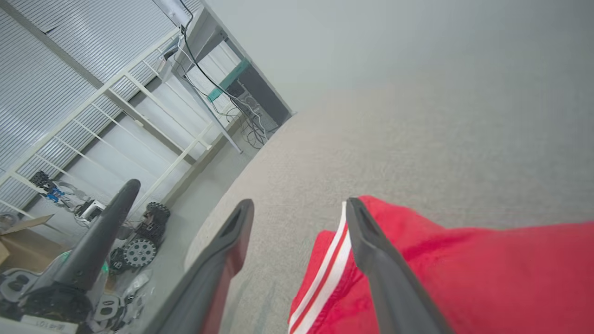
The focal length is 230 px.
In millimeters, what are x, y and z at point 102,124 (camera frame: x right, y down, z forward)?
(-1982, -421, 2276)

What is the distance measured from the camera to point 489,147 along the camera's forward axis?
207 mm

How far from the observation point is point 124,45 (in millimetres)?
2199

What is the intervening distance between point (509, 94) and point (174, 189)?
3.017 m

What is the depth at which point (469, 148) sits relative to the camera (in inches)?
8.69

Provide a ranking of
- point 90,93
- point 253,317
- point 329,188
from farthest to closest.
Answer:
point 90,93
point 329,188
point 253,317

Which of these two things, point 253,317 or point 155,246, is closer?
point 253,317

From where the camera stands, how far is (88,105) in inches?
85.86

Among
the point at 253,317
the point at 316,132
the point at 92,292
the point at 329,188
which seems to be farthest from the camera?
the point at 316,132

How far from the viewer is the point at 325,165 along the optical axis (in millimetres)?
365

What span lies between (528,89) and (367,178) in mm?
193

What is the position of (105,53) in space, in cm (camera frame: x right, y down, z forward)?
(-185.9, -108.7, 214.3)

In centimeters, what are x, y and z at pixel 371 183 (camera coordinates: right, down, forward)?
(8.8, 2.1, 26.8)

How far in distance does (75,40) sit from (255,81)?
207.8 centimetres

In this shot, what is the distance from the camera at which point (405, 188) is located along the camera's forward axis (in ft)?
0.760

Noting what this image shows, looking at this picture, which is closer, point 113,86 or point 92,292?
point 92,292

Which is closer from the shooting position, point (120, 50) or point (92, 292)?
point (92, 292)

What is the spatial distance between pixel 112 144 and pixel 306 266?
2.912 meters

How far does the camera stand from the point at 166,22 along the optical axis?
2.277m

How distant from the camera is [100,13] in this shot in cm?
205.4

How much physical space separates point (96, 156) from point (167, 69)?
1.653m

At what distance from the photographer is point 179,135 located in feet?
8.566
